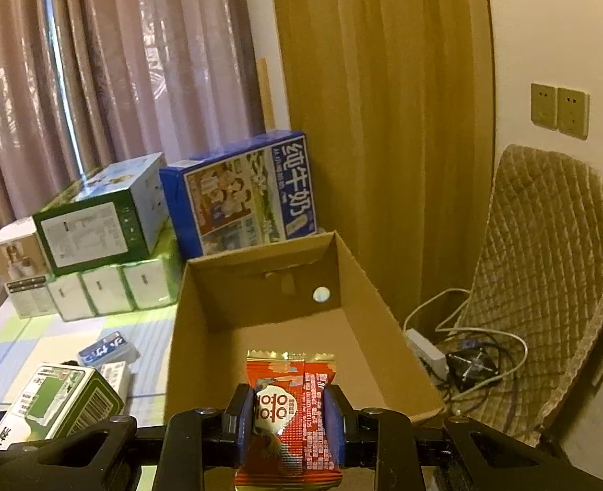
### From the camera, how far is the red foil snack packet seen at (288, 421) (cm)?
I'd estimate 13.1cm.

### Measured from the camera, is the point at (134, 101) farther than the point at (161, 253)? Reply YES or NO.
YES

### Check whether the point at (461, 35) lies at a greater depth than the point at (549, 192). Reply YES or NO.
YES

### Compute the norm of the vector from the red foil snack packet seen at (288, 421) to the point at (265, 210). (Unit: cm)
Roughly 63.1cm.

